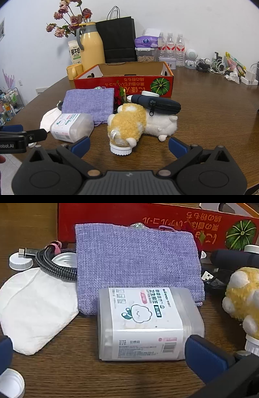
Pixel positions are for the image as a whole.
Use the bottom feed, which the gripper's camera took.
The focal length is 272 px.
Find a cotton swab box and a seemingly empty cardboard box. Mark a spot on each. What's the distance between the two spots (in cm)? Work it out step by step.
Cotton swab box: at (148, 323), depth ≈ 20.1 cm
Seemingly empty cardboard box: at (156, 212), depth ≈ 36.0 cm
Offset in the image plane ≈ 12.5 cm
Depth offset = 36.0 - 20.1 = 15.9 cm
Total distance = sqrt(offset in the image plane^2 + depth offset^2) = sqrt(12.5^2 + 15.9^2) = 20.2 cm
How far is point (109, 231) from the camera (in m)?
0.283
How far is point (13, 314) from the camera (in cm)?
23.1
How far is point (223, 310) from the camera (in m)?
0.287
